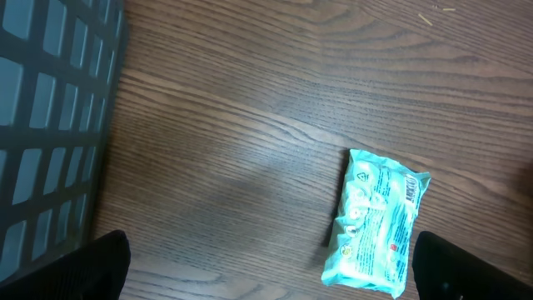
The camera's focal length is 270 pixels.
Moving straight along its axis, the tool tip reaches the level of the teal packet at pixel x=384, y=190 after 5 in.
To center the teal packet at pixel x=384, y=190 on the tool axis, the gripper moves 4 in right and 3 in down.
